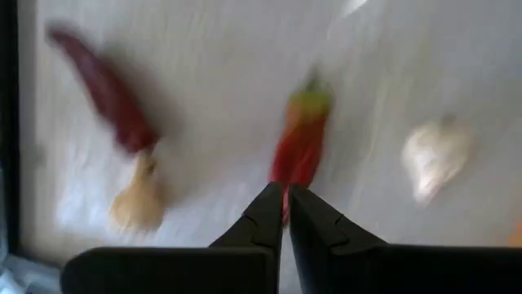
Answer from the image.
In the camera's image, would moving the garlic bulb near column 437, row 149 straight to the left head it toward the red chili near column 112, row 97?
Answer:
yes
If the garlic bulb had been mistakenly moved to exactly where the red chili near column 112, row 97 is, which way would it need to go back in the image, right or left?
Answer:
right
